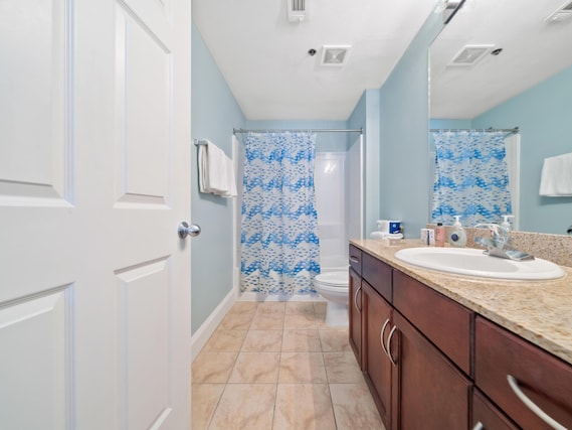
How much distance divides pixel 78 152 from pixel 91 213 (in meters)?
0.13

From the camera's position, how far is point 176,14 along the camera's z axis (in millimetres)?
792

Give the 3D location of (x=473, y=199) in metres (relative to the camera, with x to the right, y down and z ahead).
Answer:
(0.98, -0.08, 1.08)

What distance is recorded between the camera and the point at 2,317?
0.36 m

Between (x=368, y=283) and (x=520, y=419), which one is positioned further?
(x=368, y=283)

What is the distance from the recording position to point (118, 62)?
56 cm

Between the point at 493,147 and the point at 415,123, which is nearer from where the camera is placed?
the point at 493,147

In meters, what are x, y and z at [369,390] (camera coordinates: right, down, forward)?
(0.46, 0.94, 1.15)

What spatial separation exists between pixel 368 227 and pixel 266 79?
1.72 m

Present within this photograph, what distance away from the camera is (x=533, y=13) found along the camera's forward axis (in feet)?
2.69

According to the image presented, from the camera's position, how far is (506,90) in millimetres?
906

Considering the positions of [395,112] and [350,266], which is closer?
[350,266]

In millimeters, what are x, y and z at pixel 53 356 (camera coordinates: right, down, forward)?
(-422, 260, 428)

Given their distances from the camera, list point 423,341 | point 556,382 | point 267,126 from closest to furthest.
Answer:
point 556,382, point 423,341, point 267,126

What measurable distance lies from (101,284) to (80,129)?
334mm

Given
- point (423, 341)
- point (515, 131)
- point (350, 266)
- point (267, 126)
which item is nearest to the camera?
point (423, 341)

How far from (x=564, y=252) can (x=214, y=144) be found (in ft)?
6.89

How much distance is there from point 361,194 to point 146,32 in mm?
2107

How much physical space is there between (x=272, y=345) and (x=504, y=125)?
1.90 metres

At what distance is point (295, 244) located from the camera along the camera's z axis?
2.47 metres

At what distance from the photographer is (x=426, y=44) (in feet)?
4.55

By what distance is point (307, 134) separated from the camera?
8.06ft

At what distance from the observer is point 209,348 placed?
5.41ft
